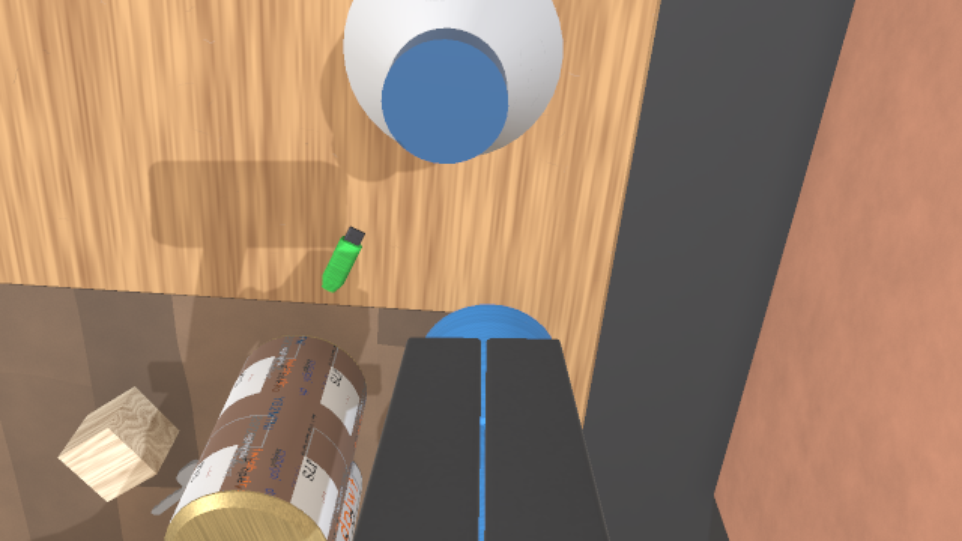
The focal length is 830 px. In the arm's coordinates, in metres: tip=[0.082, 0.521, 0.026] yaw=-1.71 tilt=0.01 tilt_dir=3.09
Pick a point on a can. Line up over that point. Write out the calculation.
Can: pixel (278, 448)
Going straight down, the gripper lands at: (485, 137)
Offset right in the image ~ -0.084 m
Offset up in the image ~ -0.160 m
Image right, in the arm's axes = (cos(yaw), sin(yaw)) = (cos(-1.71), sin(-1.71)) = (-0.139, -0.990)
Image up, in the arm's axes = (-sin(yaw), cos(yaw)) = (0.990, -0.139)
Move = offset right * image right + offset up * image up = -0.084 * (-0.139, -0.990) + (-0.160) * (0.990, -0.139) = (-0.147, 0.105) m
Goal = tip + move = (0.082, 0.521) + (-0.147, 0.105) = (-0.065, 0.626) m
Distance to move = sqrt((-0.147)**2 + 0.105**2) = 0.181 m
Lined up to begin with (within 0.02 m)? 0.181 >= 0.02, so no
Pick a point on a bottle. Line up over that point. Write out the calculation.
Bottle: pixel (453, 71)
Going straight down, the gripper lands at: (485, 137)
Offset right in the image ~ -0.007 m
Offset up in the image ~ 0.016 m
Image right, in the arm's axes = (cos(yaw), sin(yaw)) = (cos(-1.71), sin(-1.71)) = (-0.139, -0.990)
Image up, in the arm's axes = (-sin(yaw), cos(yaw)) = (0.990, -0.139)
Move = offset right * image right + offset up * image up = -0.007 * (-0.139, -0.990) + 0.016 * (0.990, -0.139) = (0.017, 0.005) m
Goal = tip + move = (0.082, 0.521) + (0.017, 0.005) = (0.099, 0.526) m
Distance to move = sqrt(0.017**2 + 0.005**2) = 0.018 m
Lined up to begin with (within 0.02 m)? 0.018 < 0.02, so yes
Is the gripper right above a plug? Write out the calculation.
Plug: pixel (343, 260)
Going straight down, the gripper lands at: (485, 137)
Offset right in the image ~ -0.068 m
Offset up in the image ~ -0.116 m
Image right, in the arm's axes = (cos(yaw), sin(yaw)) = (cos(-1.71), sin(-1.71)) = (-0.139, -0.990)
Image up, in the arm's axes = (-sin(yaw), cos(yaw)) = (0.990, -0.139)
Move = offset right * image right + offset up * image up = -0.068 * (-0.139, -0.990) + (-0.116) * (0.990, -0.139) = (-0.105, 0.083) m
Goal = tip + move = (0.082, 0.521) + (-0.105, 0.083) = (-0.023, 0.604) m
Distance to move = sqrt((-0.105)**2 + 0.083**2) = 0.134 m
Lined up (within 0.02 m)? 0.134 >= 0.02, so no
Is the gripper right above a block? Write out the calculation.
Block: pixel (119, 445)
Going straight down, the gripper lands at: (485, 137)
Offset right in the image ~ -0.180 m
Offset up in the image ~ -0.205 m
Image right, in the arm's axes = (cos(yaw), sin(yaw)) = (cos(-1.71), sin(-1.71)) = (-0.139, -0.990)
Image up, in the arm's axes = (-sin(yaw), cos(yaw)) = (0.990, -0.139)
Move = offset right * image right + offset up * image up = -0.180 * (-0.139, -0.990) + (-0.205) * (0.990, -0.139) = (-0.178, 0.207) m
Goal = tip + move = (0.082, 0.521) + (-0.178, 0.207) = (-0.096, 0.728) m
Distance to move = sqrt((-0.178)**2 + 0.207**2) = 0.273 m
Lined up (within 0.02 m)? 0.273 >= 0.02, so no
